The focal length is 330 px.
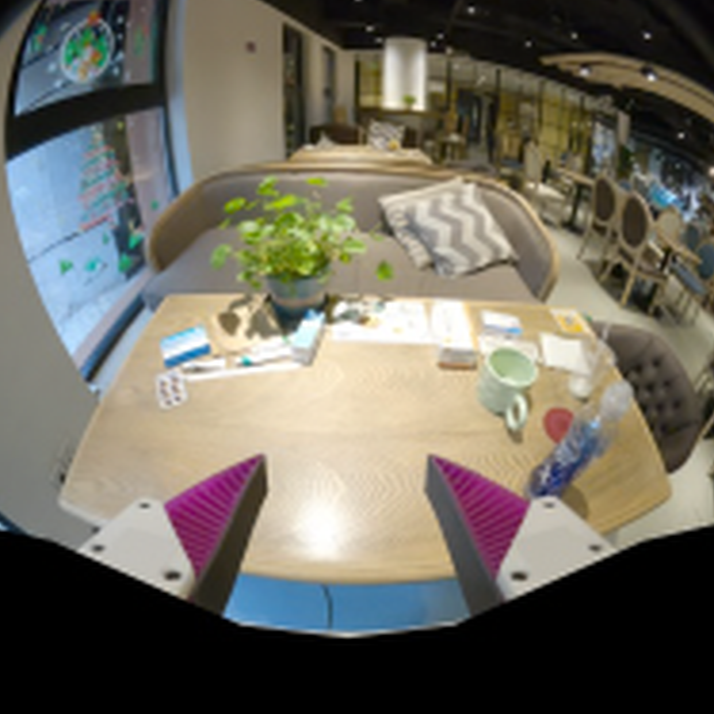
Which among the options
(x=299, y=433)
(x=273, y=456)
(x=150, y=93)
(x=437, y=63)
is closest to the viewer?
(x=273, y=456)

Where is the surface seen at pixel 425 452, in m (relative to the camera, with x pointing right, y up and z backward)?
(0.109, -0.153, -0.511)

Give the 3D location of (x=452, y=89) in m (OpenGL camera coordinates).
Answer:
(1.766, 4.734, -4.327)

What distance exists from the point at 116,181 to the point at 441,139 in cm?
472.0

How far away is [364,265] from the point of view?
1.370 m

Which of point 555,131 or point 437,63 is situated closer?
point 437,63

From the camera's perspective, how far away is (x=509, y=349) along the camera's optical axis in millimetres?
575

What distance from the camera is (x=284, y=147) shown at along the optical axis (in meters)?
3.103

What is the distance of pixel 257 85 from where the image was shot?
2.071 metres

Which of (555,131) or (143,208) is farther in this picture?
(555,131)

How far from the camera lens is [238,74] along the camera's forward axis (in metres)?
1.693

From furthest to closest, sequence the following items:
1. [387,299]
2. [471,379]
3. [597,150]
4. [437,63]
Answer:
[597,150], [437,63], [387,299], [471,379]

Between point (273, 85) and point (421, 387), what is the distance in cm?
335.6

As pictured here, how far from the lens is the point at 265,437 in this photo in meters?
0.520

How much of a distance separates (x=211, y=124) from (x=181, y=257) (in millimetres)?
1088

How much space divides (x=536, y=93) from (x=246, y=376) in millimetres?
6963

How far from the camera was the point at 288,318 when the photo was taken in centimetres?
72.1

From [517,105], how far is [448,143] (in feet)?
6.869

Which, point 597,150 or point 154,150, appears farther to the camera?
point 597,150

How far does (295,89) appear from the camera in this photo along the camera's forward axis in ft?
10.389

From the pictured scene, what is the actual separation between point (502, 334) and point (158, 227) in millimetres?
1436

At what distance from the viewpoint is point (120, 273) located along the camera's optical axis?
1.244 m

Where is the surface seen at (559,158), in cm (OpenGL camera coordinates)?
(392.9, 369.6, -460.6)
